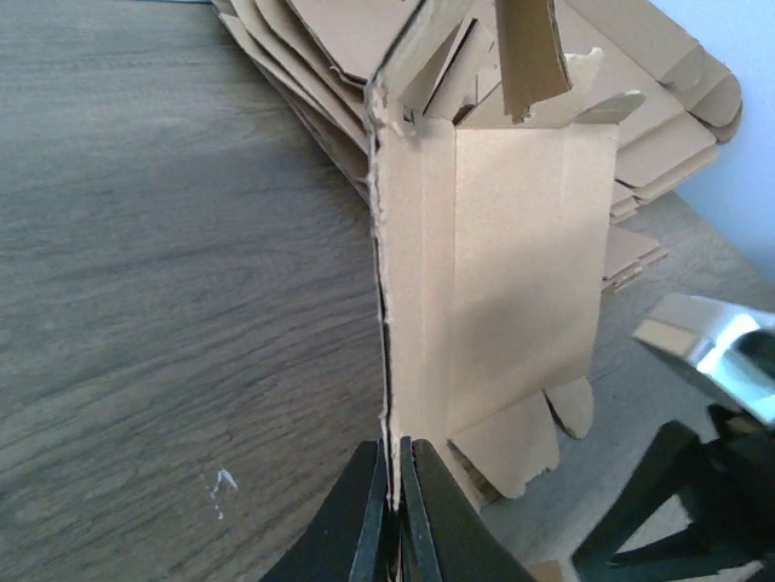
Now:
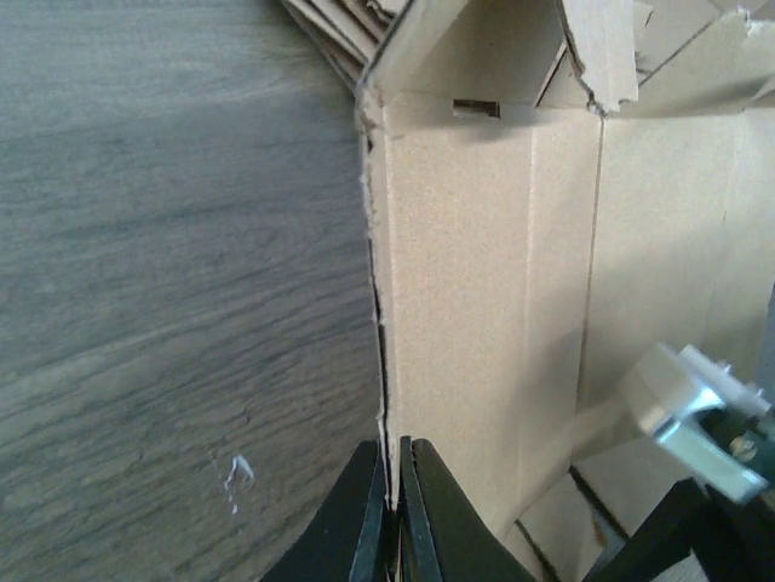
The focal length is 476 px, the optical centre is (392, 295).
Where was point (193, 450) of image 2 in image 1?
[182, 466]
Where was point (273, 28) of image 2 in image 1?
[245, 85]
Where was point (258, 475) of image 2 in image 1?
[241, 486]
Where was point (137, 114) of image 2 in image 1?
[124, 167]
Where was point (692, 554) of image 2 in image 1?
moved
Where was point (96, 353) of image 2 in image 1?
[93, 383]
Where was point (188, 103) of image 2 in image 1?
[170, 156]
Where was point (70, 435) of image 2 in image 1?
[73, 456]
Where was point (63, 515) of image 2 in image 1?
[68, 526]
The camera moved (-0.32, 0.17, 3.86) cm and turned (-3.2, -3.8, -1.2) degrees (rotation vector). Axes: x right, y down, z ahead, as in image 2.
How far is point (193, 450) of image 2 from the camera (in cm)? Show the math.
In image 1: (182, 466)
Lens distortion: small
With the camera's turn undone = (182, 466) rotated by (3.2, 3.8, 1.2) degrees = (219, 429)
Shift in x = 219 − 193 = 26 px
Pixels from centre = 219 − 392 = -173 px
Depth = (focal length × move right − pixels from centre × move ahead) / shift = (476 × (-0.32) − (-173) × 3.86) / 26 = (-152.32 − (-667.78)) / 26 = 515.46 / 26 = 19.8 cm
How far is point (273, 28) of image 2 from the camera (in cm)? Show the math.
In image 1: (245, 85)
Lens distortion: small
With the camera's turn undone = (245, 85) rotated by (3.2, 3.8, 1.2) degrees = (280, 54)
Shift in y = 54 − 28 = 26 px
Pixels from centre = 54 − 295 = -241 px
Depth = (focal length × move down − pixels from centre × move ahead) / shift = (476 × 0.17 − (-241) × 3.86) / 26 = (80.92 − (-930.26)) / 26 = 1011.18 / 26 = 38.9 cm
